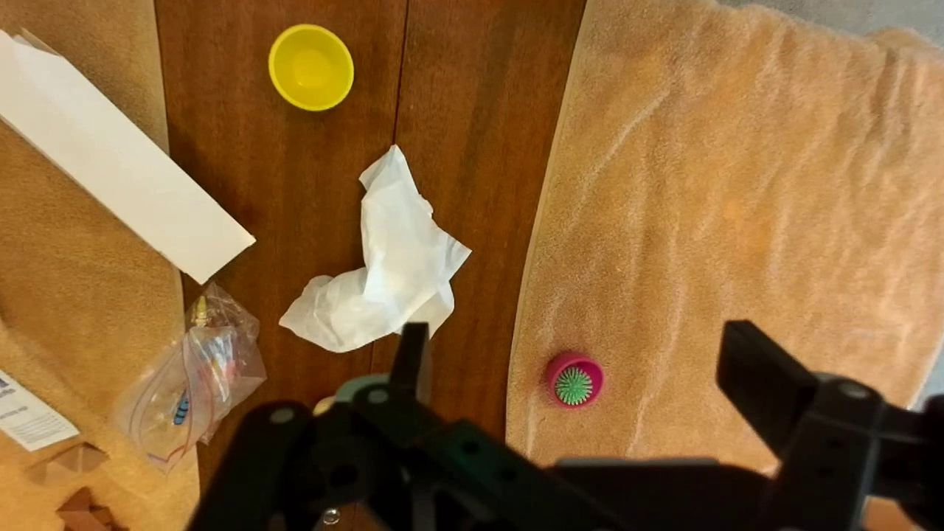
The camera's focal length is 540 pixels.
the pink bowl at pixel (x=596, y=368) broader than 36 millimetres

yes

Length of the straight line joining the pink bowl at pixel (x=596, y=368) and the yellow bowl at pixel (x=311, y=68)? Roughly is fine.

They're about 385 millimetres apart.

distance from camera to the yellow bowl at pixel (x=311, y=68)? Roughly is fine.

About 424 millimetres from the camera.

